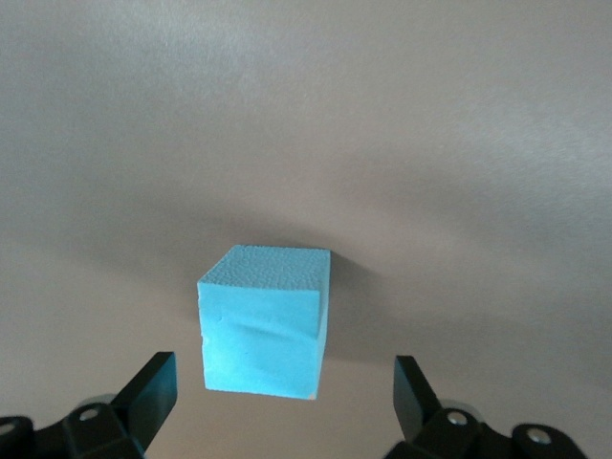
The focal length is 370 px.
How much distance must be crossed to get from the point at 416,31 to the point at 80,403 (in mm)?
337

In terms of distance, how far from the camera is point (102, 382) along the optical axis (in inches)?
10.88

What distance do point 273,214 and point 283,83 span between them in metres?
0.073

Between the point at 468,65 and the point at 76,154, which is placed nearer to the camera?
the point at 468,65

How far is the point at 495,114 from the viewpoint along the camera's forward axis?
0.617 feet

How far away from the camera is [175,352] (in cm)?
25.9

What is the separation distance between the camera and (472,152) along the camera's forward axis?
0.195m

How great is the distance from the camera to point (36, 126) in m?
0.220

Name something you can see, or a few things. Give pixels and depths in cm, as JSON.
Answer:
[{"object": "blue block", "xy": [266, 319], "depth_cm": 17.5}]

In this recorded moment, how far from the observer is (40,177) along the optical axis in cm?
23.0

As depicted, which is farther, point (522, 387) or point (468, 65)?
point (522, 387)

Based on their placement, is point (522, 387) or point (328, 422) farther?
point (328, 422)

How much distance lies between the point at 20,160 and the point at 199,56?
13.4 cm

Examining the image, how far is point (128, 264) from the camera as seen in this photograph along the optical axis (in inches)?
9.52

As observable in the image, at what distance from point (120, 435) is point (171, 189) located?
15.6cm

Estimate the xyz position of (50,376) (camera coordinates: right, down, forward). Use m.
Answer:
(-0.198, 0.109, 0.281)

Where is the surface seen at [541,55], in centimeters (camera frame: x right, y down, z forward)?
(11.3, -8.6, 17.8)

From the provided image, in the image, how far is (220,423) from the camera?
0.274m
